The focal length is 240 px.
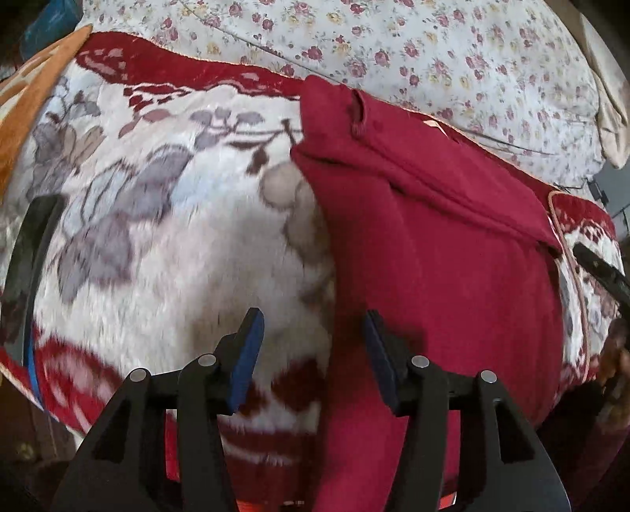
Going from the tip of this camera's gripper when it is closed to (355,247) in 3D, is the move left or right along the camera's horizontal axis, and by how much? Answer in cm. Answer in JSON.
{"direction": "right", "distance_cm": 2.6}

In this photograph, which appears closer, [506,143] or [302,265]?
[302,265]

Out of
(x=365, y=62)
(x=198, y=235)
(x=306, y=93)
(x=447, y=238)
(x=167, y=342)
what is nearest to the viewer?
(x=167, y=342)

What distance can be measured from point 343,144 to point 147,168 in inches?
5.86

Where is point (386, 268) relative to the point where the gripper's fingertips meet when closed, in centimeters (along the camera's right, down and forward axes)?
(4.2, -2.9, 0.3)

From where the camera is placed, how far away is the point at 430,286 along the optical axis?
154 millimetres

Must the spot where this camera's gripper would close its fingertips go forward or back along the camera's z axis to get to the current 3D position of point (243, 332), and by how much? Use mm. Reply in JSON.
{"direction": "back", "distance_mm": 38}

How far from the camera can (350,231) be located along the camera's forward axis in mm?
148

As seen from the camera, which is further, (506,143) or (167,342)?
(506,143)

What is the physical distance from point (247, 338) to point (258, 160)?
0.14 m

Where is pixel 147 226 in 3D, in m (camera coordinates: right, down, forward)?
(-0.106, -0.020, 0.129)

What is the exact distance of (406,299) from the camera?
0.13 metres

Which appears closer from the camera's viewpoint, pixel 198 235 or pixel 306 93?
pixel 198 235

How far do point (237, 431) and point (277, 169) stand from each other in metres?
0.18

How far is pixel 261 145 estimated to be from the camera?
184 millimetres

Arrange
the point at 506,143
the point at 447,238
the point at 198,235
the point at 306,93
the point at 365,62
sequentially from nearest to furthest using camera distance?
the point at 198,235 < the point at 447,238 < the point at 306,93 < the point at 365,62 < the point at 506,143

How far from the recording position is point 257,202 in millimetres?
156

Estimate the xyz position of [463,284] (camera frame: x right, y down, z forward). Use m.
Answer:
(0.119, 0.020, 0.163)

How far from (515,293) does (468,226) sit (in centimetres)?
8.7

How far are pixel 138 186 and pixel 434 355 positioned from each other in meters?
0.23

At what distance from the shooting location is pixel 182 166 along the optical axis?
0.16 metres

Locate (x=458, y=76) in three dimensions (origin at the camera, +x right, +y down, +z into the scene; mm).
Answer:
(267, -332, 287)

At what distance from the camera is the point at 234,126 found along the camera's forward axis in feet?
0.63

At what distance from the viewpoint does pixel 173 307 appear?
121 mm

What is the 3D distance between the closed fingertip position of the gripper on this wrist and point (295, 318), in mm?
10

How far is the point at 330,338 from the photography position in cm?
13.4

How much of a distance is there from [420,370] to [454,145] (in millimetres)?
272
